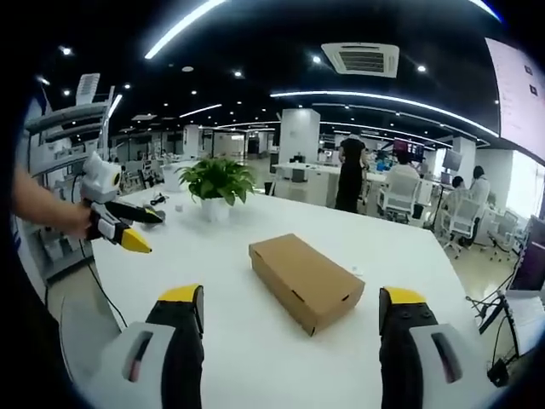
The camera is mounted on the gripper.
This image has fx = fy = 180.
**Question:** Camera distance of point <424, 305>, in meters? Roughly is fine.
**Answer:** Around 0.07 m.

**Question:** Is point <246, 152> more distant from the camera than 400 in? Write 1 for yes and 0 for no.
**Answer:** 0

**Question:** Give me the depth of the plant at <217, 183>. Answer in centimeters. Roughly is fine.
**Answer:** 75 cm, roughly.

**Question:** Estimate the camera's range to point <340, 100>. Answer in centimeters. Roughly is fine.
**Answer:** Looks like 422 cm.

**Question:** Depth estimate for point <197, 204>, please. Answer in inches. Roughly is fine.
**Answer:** Maybe 42 in.

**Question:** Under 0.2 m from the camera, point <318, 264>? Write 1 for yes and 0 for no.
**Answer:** 0

